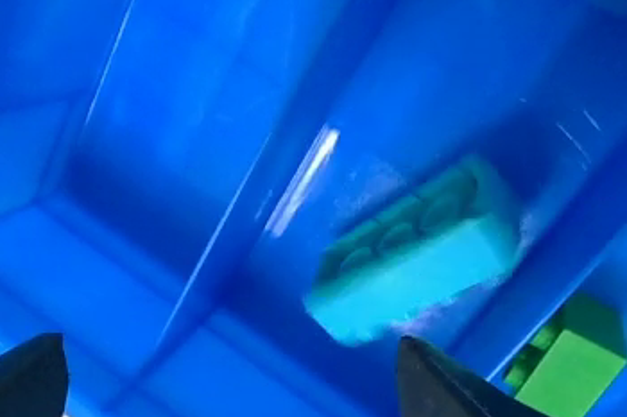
Operator: Splitting the image with a vertical line between the teal lego at <445, 240> and the green lego at <568, 365>, is the teal lego at <445, 240> in the left or right part?
Robot: left
Operator: Which horizontal direction in the camera image points from the teal lego at <445, 240> toward the green lego at <568, 365>: left or right?
Robot: right
Operator: Suppose the gripper picks items starting from the bottom of the frame and working up. Which of the green lego at <568, 365> or the teal lego at <445, 240> does it pick second?
Robot: the teal lego
